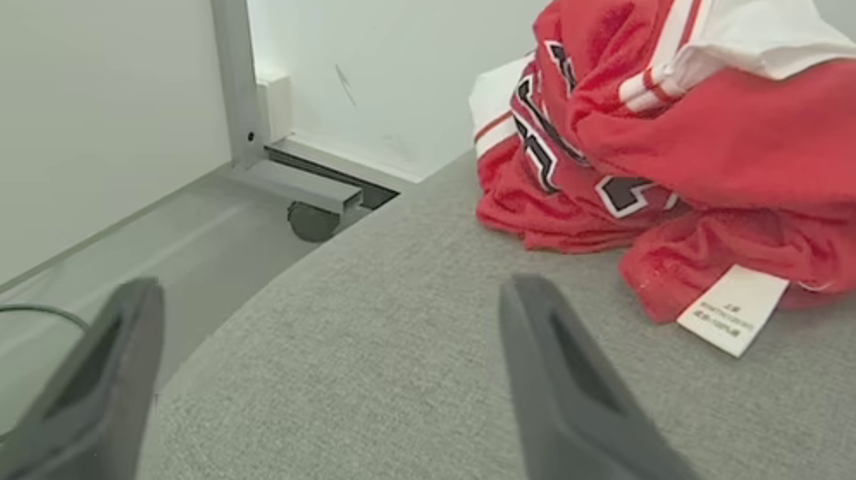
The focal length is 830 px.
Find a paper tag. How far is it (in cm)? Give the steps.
Position in the image: (729, 313)
Edge pixels: (708, 341), (755, 271)
Span in the image = sqrt((755 - 708)^2 + (341 - 271)^2) = 84 px
True span: about 3.2 cm
Depth = focal length * true span / span in the image = 830 * 3.2 / 84 = 31.6 cm
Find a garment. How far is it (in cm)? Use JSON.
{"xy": [713, 141], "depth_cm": 29.9}
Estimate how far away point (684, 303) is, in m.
0.308
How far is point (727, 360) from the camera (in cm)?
29.7
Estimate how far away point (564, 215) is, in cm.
35.8
